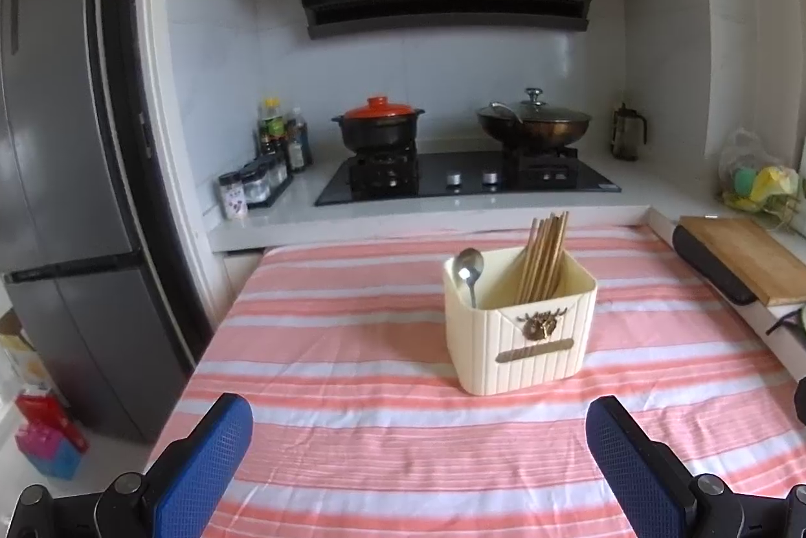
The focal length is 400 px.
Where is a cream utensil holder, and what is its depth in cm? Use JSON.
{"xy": [504, 347], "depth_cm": 42.3}
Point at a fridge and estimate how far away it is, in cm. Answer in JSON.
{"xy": [90, 189], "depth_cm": 70.9}
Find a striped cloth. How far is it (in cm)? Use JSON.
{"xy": [396, 514], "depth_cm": 33.3}
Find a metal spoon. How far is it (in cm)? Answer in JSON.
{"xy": [469, 266], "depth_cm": 49.4}
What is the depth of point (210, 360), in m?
0.535
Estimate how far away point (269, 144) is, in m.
1.132
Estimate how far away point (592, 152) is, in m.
1.243
